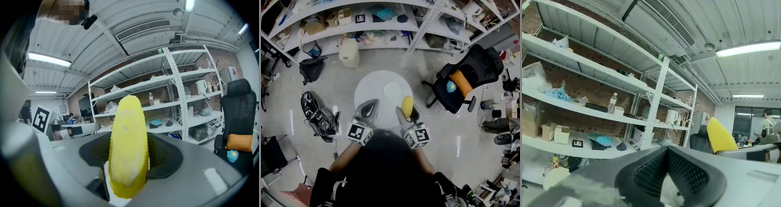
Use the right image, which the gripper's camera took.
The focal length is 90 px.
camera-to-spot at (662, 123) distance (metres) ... 1.28
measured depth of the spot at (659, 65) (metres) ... 1.18
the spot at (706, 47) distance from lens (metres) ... 1.21
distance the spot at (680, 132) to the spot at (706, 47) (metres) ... 2.17
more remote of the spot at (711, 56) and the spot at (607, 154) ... spot at (711, 56)
